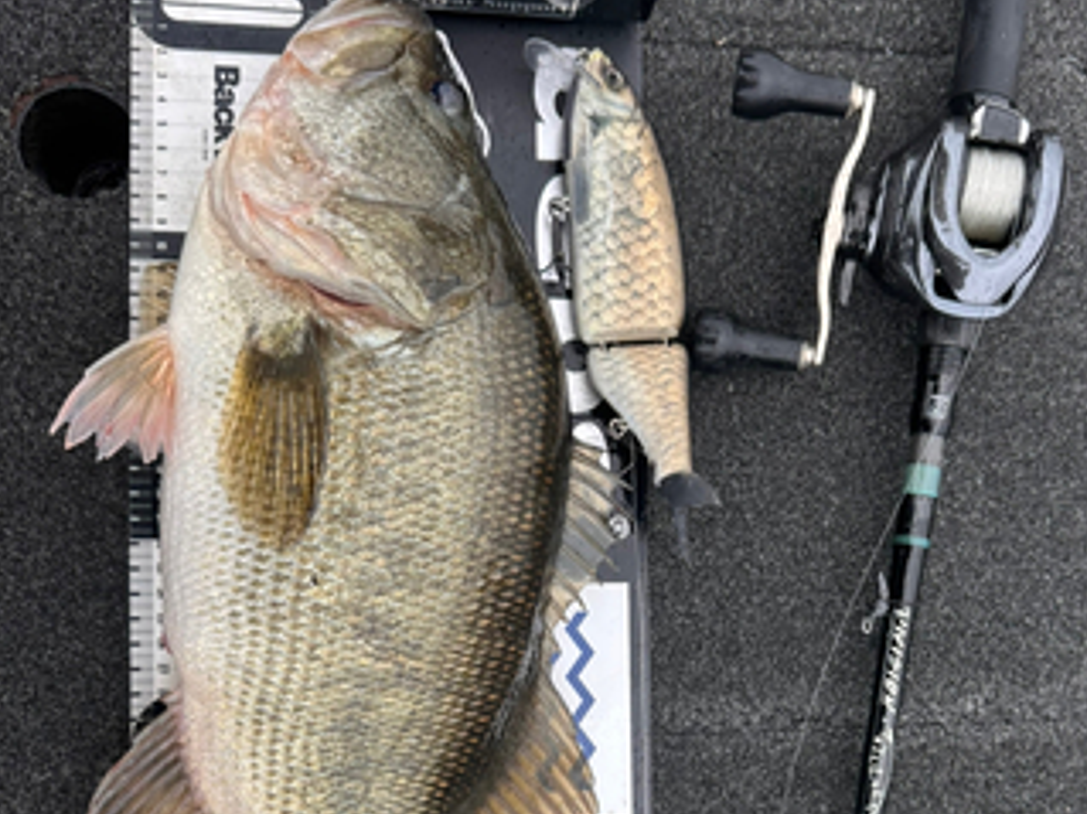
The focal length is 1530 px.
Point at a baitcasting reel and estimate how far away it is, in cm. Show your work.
Pixel: (908, 212)
Edge pixels: (693, 321), (1064, 165)
Apparent size = √((1064 − 693)² + (321 − 165)²) = 402 px
Real size ≈ 16.1 cm
Depth = focal length × real size ÷ apparent size = 1530 × 16.1 ÷ 402 = 61.3 cm
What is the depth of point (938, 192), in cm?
60.4
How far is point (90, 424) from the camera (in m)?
0.54
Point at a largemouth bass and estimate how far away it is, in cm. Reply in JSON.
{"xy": [342, 597], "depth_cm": 52.2}
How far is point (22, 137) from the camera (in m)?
0.67
